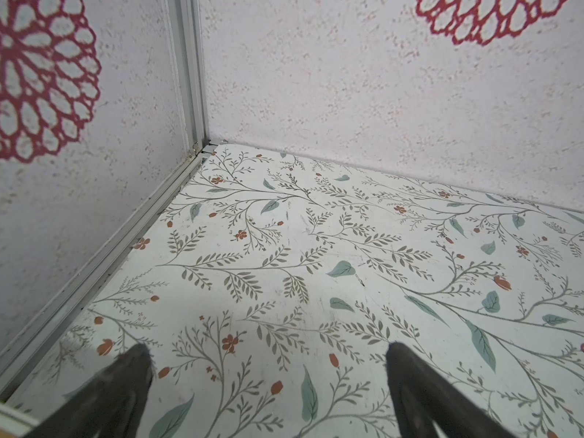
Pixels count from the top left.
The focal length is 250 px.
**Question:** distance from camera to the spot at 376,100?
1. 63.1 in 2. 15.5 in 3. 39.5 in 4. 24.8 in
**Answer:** 2. 15.5 in

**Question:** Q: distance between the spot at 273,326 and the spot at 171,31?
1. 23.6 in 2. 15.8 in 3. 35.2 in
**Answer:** 2. 15.8 in

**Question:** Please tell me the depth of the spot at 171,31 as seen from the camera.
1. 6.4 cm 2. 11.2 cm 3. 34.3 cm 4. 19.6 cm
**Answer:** 3. 34.3 cm

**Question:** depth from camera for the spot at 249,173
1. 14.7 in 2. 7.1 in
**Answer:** 1. 14.7 in

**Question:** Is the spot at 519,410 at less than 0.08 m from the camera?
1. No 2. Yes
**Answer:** 1. No

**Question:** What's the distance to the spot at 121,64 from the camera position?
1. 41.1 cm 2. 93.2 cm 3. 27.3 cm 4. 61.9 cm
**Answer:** 3. 27.3 cm

